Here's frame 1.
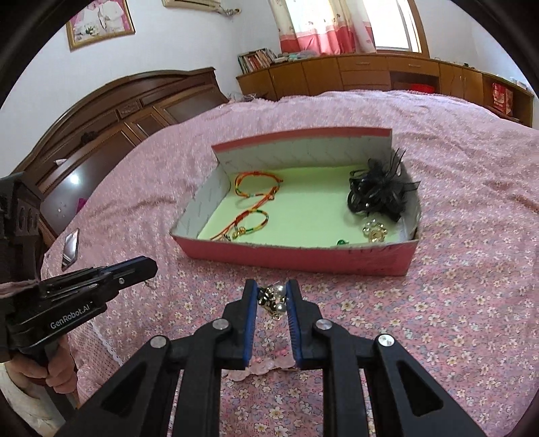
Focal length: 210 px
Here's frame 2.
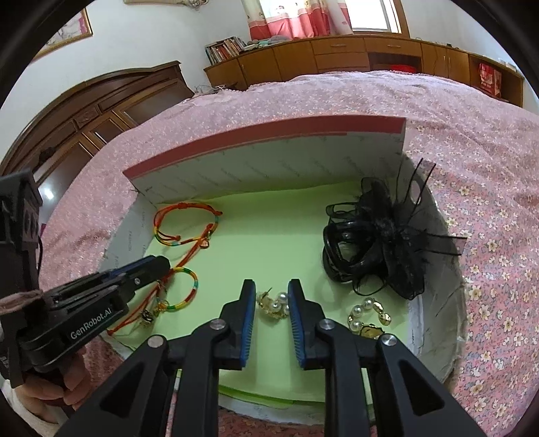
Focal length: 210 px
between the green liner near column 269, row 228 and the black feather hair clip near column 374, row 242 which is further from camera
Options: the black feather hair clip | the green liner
the green liner
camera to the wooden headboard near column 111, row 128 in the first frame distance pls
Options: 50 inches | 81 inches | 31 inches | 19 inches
31 inches
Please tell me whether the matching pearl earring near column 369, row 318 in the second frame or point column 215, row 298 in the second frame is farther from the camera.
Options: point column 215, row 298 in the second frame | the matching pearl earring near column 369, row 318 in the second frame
point column 215, row 298 in the second frame
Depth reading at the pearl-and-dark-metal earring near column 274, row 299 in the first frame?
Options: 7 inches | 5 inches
5 inches
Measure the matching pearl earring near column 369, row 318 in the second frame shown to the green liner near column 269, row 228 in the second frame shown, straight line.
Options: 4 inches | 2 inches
4 inches
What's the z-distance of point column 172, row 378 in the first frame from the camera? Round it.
2 inches
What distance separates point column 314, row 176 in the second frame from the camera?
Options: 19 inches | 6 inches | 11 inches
6 inches
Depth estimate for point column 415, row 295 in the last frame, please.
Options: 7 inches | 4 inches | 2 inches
4 inches
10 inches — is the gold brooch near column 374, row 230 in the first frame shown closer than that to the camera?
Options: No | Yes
Yes
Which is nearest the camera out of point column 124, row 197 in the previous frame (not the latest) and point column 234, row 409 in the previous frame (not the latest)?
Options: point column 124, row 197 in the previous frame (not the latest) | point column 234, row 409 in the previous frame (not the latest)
point column 234, row 409 in the previous frame (not the latest)
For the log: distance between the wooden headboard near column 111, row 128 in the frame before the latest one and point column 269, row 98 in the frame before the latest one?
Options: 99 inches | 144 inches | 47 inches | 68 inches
68 inches
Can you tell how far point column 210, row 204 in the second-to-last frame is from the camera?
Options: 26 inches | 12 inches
12 inches
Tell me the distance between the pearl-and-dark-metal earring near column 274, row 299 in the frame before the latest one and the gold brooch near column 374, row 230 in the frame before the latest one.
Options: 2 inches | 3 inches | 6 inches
6 inches
